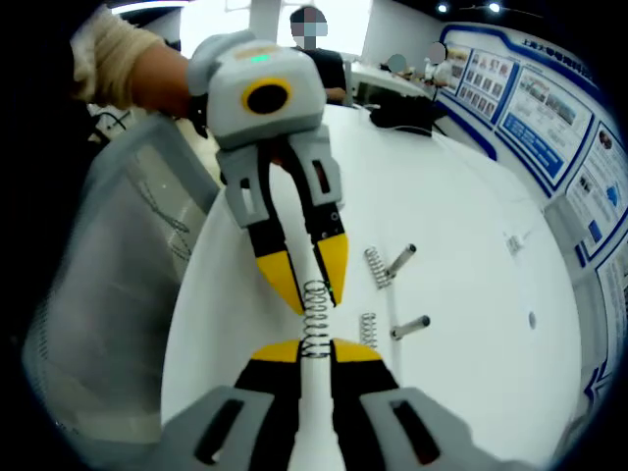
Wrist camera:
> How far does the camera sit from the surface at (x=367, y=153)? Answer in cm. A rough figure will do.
41
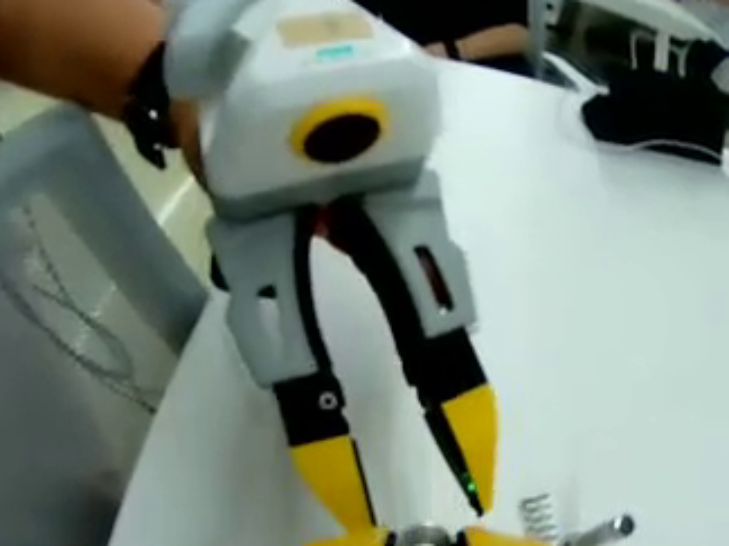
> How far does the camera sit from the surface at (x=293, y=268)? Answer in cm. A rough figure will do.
16
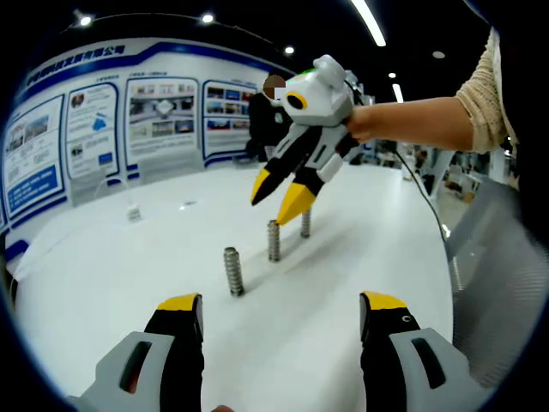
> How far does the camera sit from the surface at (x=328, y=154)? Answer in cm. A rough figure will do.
18
